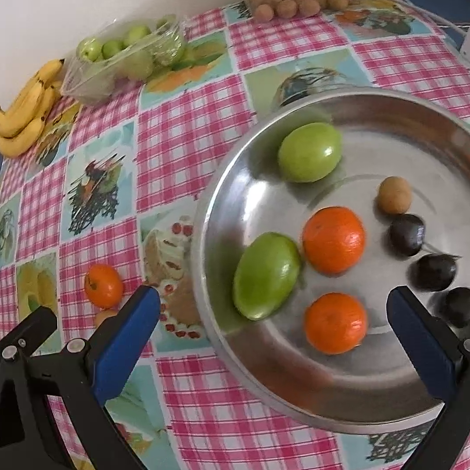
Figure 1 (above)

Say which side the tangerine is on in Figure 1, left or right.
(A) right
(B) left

(A)

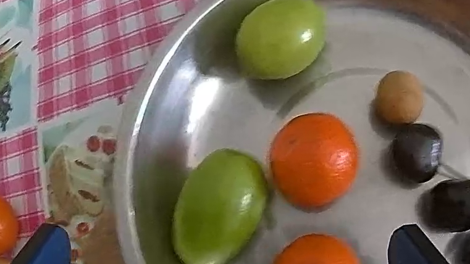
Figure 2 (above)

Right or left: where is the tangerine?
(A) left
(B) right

(B)

